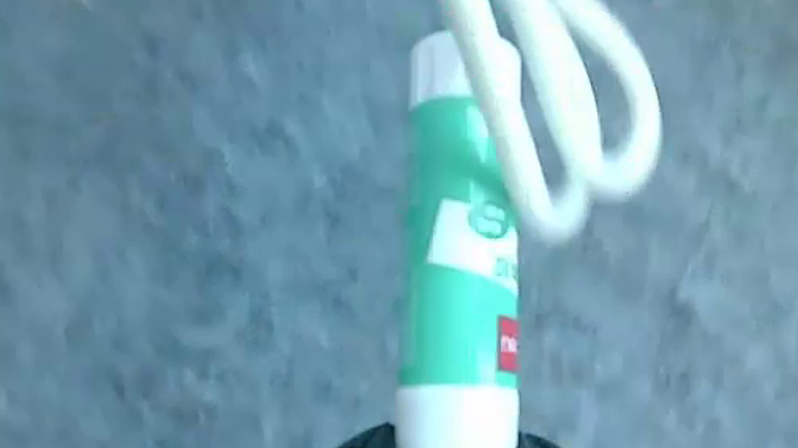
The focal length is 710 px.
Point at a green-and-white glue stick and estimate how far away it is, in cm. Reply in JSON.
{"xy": [459, 401], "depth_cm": 11.6}
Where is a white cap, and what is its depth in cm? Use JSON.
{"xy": [436, 65], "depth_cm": 12.9}
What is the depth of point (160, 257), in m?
0.201
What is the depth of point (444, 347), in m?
0.118
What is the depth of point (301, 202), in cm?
20.3
